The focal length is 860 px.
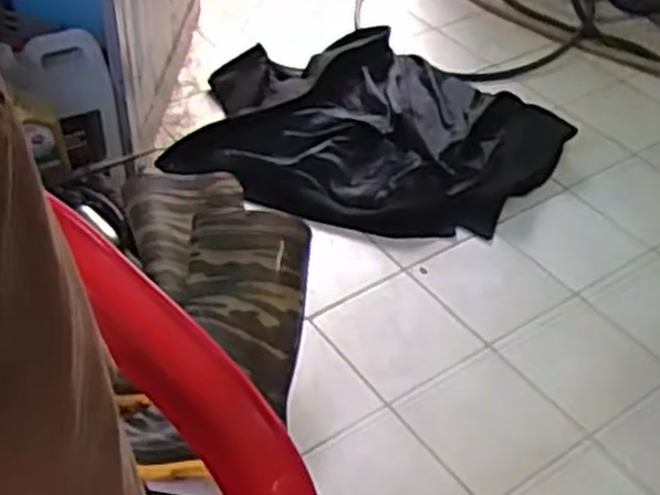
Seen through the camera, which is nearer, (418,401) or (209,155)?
(418,401)

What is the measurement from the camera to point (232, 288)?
3.682 feet

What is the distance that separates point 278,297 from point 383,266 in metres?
0.33

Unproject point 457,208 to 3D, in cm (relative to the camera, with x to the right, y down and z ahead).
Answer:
(22.3, -6.9, 151.3)

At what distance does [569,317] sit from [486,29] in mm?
940

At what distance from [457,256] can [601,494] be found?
1.553 ft

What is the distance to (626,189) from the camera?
1.63 m

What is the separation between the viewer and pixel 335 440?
1182 millimetres

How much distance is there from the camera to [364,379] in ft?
4.12

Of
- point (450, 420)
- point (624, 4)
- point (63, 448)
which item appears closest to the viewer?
point (63, 448)

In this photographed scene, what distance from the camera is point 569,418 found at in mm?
1217

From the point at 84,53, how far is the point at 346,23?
0.94 metres

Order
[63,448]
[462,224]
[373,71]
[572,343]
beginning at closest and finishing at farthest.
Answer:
[63,448] < [572,343] < [462,224] < [373,71]

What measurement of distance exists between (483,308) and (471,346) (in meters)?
0.09

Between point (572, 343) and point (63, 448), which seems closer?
point (63, 448)

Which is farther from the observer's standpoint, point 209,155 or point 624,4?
point 624,4

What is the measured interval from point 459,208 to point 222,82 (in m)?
0.57

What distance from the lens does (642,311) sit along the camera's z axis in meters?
1.39

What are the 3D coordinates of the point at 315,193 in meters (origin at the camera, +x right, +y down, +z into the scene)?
(-0.025, -0.094, 1.513)

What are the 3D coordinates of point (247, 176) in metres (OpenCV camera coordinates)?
(-0.148, -0.127, 1.528)

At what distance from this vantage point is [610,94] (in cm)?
189.5

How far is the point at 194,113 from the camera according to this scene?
68.67 inches

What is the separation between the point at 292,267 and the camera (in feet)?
3.84
